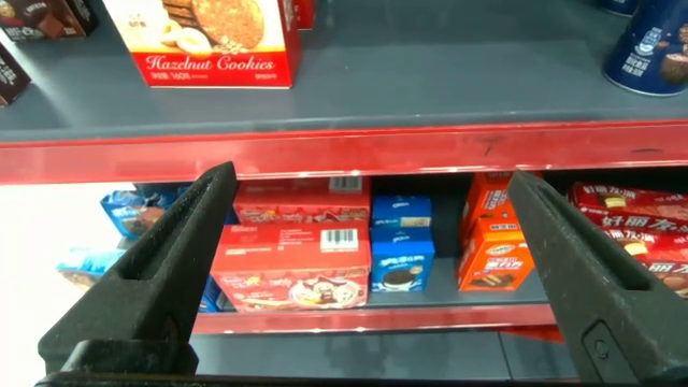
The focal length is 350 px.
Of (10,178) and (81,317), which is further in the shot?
(10,178)

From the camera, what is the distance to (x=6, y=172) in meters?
0.31

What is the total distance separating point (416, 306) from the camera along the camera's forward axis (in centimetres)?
63.1

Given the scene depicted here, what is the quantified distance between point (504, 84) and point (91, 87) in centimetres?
41.0

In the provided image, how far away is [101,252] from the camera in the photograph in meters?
0.58

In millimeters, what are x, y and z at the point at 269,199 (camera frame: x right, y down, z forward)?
(-123, 3, 575)

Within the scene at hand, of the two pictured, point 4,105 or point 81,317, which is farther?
point 4,105

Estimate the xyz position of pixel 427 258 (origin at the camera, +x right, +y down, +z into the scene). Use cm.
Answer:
(13.2, 9.7, 55.7)

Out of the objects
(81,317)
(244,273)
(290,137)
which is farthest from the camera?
(244,273)

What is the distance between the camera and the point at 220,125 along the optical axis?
1.017 ft

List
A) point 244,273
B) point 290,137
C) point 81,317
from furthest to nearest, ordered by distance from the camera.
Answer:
point 244,273 → point 290,137 → point 81,317

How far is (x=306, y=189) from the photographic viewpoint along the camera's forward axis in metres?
0.59

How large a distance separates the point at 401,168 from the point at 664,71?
0.24 meters

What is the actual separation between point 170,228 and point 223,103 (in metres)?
0.26

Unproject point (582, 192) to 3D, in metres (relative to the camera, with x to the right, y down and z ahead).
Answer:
(0.412, -0.008, 0.602)

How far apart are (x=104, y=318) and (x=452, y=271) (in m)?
0.65

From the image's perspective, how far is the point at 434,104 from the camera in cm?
31.5

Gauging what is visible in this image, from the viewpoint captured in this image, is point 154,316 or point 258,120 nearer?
point 154,316

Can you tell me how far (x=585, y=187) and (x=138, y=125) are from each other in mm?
677

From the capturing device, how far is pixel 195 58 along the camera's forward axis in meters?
0.32

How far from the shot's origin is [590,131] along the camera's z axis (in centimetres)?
29.5

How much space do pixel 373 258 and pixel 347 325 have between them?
0.533 ft

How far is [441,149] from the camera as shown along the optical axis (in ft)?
1.00
